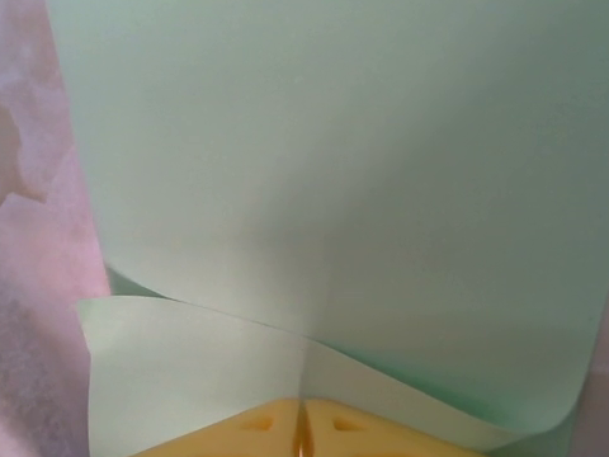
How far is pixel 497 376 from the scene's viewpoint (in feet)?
0.224

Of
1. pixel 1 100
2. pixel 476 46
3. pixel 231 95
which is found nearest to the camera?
pixel 476 46

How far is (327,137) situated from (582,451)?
54 millimetres

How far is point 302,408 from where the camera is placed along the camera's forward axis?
0.293ft

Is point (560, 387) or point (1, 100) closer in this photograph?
point (560, 387)

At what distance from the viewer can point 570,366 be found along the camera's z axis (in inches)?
2.46

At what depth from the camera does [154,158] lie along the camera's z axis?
3.75 inches

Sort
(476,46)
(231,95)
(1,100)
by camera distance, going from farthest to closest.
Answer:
(1,100) > (231,95) > (476,46)

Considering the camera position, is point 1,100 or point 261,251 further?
point 1,100

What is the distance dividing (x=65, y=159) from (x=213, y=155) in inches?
1.86

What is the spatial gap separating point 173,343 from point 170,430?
2.6cm

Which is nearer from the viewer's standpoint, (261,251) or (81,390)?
(261,251)

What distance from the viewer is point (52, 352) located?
0.144 meters

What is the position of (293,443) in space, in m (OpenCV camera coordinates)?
(-0.002, 0.032, 0.073)

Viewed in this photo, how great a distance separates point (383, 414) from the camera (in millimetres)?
80

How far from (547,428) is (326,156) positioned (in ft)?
0.158

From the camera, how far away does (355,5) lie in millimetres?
65

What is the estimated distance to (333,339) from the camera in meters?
0.082

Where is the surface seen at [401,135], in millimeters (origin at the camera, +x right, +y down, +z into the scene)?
(13, -12, 67)

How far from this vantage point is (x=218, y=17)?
0.256ft

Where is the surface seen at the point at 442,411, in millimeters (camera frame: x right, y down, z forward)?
(21, 28, 74)

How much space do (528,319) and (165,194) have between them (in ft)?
0.219

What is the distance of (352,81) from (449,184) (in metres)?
0.019
